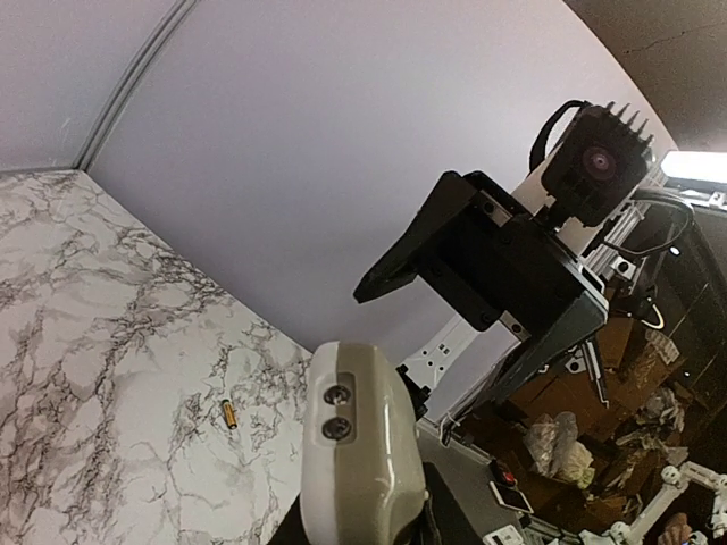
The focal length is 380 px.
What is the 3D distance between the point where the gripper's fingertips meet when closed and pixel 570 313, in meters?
0.117

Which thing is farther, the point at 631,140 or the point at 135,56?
the point at 135,56

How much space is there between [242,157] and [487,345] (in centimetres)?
64.8

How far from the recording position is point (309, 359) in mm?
728

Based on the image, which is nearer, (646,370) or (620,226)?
(620,226)

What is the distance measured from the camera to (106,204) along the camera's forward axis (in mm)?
609

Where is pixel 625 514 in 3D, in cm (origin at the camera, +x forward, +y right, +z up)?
(247.1, 229.1, -210.7)

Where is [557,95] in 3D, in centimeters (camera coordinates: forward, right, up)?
(66.9, 38.7, 38.3)

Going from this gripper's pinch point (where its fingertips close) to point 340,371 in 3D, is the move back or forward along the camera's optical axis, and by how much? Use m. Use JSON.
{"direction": "back", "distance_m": 0.017}

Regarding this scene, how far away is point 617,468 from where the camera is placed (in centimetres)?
246.8

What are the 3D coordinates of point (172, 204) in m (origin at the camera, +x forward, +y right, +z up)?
(0.698, -0.403, 0.153)

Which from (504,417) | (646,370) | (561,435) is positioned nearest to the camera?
(561,435)

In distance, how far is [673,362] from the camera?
2.369m

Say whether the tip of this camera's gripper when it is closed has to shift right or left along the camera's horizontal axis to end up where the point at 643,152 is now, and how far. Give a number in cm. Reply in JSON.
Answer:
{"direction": "right", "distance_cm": 10.4}

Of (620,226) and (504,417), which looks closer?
(620,226)

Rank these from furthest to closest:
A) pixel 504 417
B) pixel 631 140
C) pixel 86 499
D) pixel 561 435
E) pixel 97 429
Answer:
pixel 504 417
pixel 561 435
pixel 97 429
pixel 86 499
pixel 631 140

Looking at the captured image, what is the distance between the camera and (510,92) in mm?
667

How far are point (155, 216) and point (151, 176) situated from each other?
8.3 centimetres

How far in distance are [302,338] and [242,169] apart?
36.2 centimetres

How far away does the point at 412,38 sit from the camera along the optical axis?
63.3 cm

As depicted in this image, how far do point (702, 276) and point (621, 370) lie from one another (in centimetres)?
113.6

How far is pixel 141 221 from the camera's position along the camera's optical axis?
2.302ft

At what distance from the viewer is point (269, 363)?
0.615 m

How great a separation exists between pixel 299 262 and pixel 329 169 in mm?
190

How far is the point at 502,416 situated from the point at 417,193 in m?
1.806

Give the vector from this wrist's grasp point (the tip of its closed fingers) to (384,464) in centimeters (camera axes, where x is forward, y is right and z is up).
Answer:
(-3.5, 0.1, 2.3)

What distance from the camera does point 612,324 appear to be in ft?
7.599
